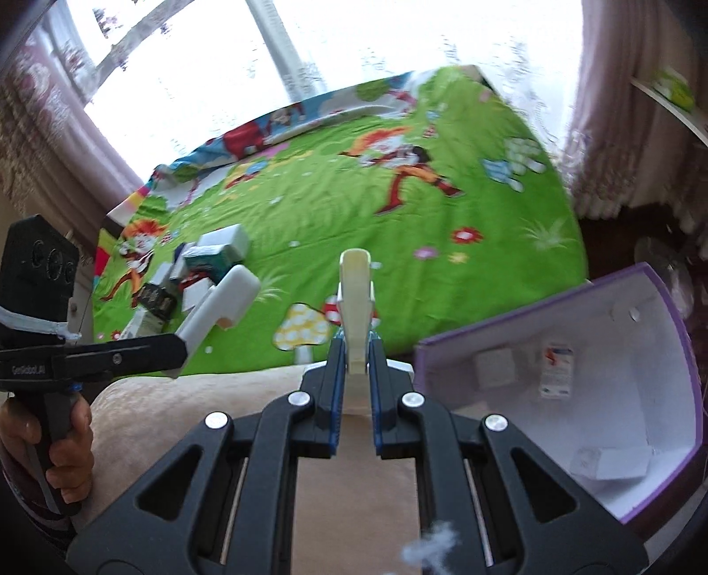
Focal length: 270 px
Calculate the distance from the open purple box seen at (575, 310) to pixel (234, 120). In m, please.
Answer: 0.945 m.
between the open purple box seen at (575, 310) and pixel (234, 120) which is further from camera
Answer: Pixel (234, 120).
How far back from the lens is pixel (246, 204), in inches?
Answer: 18.1 in.
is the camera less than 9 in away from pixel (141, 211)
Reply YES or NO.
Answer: NO.
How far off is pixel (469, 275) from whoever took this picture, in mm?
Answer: 254 mm.
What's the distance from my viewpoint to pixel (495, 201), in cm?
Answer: 28.5 cm.
